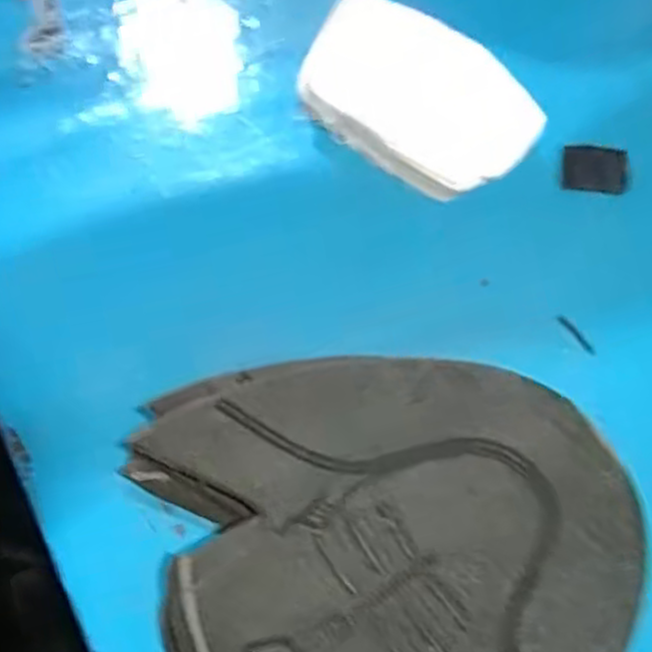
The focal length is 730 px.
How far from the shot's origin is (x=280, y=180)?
32.9cm

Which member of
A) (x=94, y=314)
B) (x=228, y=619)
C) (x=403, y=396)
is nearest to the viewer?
(x=228, y=619)

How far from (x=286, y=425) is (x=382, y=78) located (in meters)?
0.153

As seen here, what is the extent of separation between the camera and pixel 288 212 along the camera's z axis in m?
0.330

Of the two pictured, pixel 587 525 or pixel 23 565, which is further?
pixel 23 565

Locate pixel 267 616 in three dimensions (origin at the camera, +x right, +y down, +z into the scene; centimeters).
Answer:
(-2.1, 10.5, 25.5)

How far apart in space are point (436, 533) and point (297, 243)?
0.460 feet

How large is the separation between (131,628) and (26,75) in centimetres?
24.4

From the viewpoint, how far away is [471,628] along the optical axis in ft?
0.857

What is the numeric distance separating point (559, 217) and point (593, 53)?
8.1 centimetres

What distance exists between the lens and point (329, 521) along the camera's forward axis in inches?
10.38

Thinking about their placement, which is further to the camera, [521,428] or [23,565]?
[23,565]

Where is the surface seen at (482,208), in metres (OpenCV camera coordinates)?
(0.067, -0.050, 0.330)

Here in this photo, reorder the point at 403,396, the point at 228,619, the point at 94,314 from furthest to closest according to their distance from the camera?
the point at 94,314
the point at 403,396
the point at 228,619

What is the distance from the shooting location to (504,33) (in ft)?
1.158

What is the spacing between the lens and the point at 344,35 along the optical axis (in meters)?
0.316

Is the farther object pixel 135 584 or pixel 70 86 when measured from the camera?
pixel 70 86

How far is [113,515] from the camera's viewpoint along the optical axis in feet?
0.906

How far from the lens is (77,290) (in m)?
0.308

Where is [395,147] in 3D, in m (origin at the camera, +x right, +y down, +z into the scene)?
(0.028, -0.074, 0.315)

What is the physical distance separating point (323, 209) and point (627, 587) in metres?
0.194

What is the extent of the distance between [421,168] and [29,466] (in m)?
0.203

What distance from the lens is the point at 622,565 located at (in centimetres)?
27.6
